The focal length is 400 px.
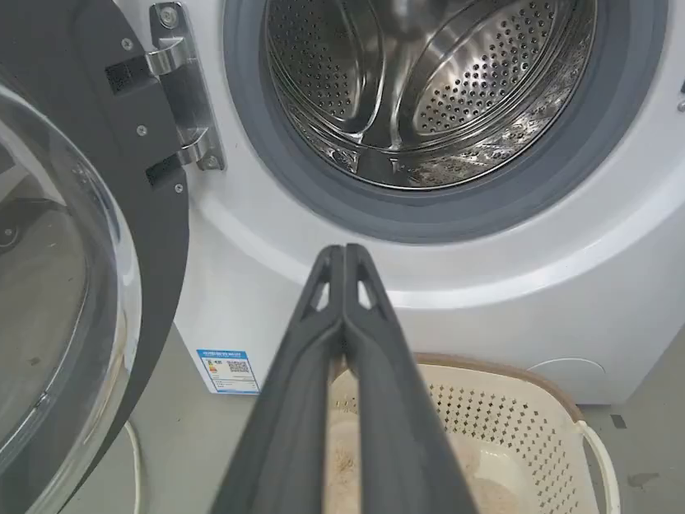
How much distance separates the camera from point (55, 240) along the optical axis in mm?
281

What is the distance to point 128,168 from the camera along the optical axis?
1.016 feet

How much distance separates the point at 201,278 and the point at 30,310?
0.675 feet

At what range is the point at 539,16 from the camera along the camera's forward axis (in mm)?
357

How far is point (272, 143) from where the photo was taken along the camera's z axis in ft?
1.274

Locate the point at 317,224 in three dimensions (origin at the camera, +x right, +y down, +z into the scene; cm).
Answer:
(-2.7, -3.5, 44.2)

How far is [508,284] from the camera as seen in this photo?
0.451m

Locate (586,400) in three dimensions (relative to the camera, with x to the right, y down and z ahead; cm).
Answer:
(35.7, 21.1, 56.7)

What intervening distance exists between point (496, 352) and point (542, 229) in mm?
184

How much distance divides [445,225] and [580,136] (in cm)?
14.9

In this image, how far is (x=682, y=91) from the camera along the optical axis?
12.28 inches

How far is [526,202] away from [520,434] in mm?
331

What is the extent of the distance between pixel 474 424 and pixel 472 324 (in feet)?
0.577

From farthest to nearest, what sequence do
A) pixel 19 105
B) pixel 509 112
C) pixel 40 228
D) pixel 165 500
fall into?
pixel 165 500 > pixel 509 112 > pixel 40 228 > pixel 19 105

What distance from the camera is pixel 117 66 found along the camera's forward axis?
289mm

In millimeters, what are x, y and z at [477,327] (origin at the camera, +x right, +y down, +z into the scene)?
(165, 86, 484)

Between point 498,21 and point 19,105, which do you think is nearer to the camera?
point 19,105

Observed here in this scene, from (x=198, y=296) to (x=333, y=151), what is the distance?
0.800 feet

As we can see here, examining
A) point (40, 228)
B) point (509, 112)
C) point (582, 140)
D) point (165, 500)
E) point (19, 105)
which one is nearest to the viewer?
point (19, 105)

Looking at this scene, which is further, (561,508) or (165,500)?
(165,500)

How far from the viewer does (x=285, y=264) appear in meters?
0.471

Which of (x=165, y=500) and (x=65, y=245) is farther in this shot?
(x=165, y=500)

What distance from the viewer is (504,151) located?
0.438 m
